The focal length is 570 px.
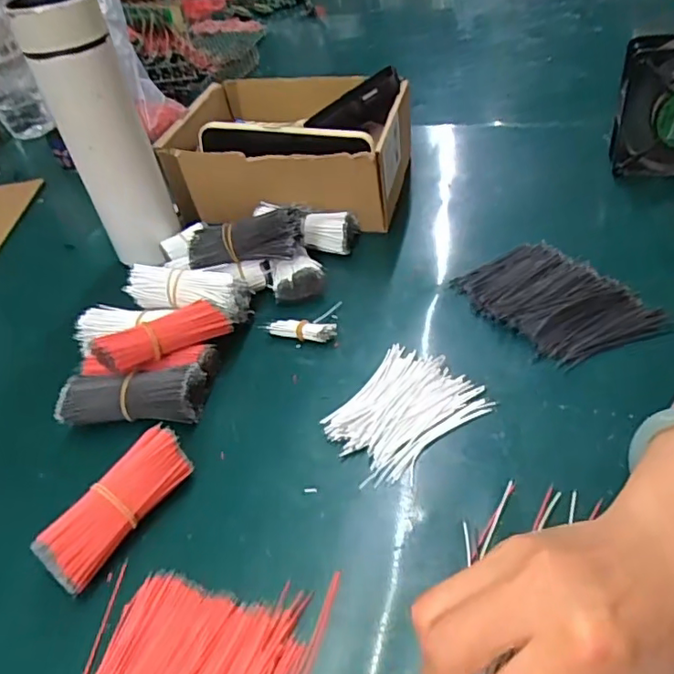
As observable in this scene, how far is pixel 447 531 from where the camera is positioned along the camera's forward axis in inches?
12.39

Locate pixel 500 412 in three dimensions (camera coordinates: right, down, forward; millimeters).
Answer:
(106, 48, 369)

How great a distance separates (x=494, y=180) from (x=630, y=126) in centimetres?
13.0

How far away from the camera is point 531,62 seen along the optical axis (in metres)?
0.81

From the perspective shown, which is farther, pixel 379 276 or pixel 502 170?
pixel 502 170

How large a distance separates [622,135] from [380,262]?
25.9cm

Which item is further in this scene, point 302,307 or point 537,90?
point 537,90

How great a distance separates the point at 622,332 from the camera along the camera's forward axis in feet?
1.30

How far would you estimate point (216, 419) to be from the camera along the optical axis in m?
0.39

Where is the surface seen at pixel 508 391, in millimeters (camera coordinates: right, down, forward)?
(114, 36, 381)

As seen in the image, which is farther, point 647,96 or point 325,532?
point 647,96

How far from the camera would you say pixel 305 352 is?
43.0cm

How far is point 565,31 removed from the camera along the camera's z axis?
2.941ft

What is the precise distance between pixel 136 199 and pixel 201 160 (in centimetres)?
6.7

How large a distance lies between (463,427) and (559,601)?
6.44 inches

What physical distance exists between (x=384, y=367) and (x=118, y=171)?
26.4cm

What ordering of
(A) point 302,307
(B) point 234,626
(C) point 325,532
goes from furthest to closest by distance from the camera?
(A) point 302,307
(C) point 325,532
(B) point 234,626

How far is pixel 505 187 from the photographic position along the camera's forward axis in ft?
1.84

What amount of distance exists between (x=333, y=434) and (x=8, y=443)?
0.23 m

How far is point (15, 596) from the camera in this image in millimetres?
321

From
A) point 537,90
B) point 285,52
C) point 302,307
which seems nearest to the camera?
point 302,307

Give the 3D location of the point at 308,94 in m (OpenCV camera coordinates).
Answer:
(-0.030, -0.250, 0.578)

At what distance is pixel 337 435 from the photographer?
0.37 m
